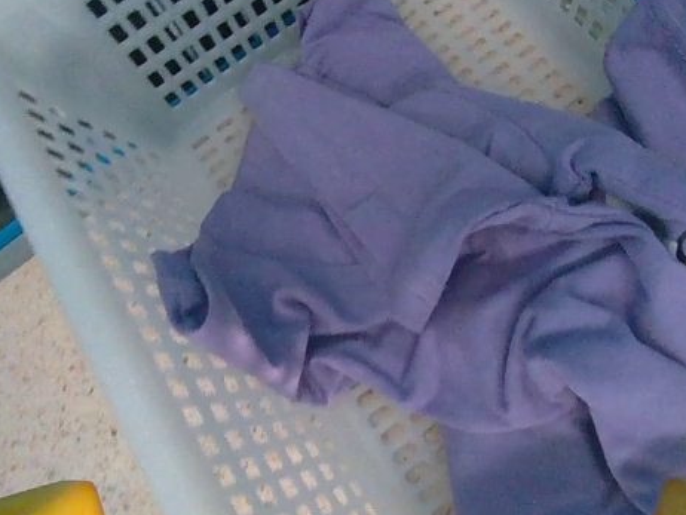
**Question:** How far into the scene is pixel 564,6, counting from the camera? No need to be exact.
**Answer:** Close to 27 centimeters.

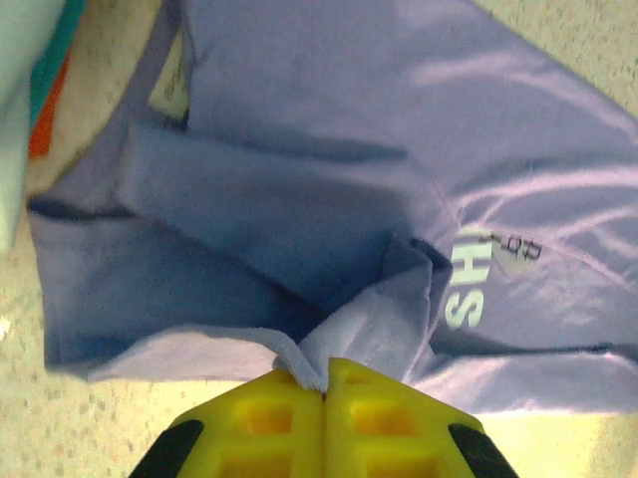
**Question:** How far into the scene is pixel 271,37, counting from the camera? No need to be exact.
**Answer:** Close to 18 centimeters.

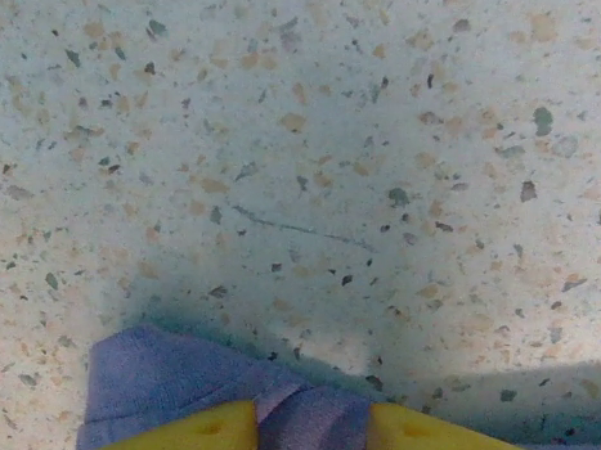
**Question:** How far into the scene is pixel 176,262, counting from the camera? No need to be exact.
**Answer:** Close to 10 centimeters.

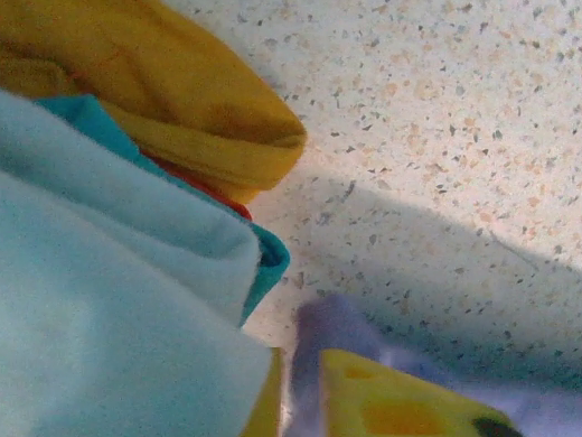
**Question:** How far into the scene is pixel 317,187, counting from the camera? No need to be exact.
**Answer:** Close to 14 centimeters.

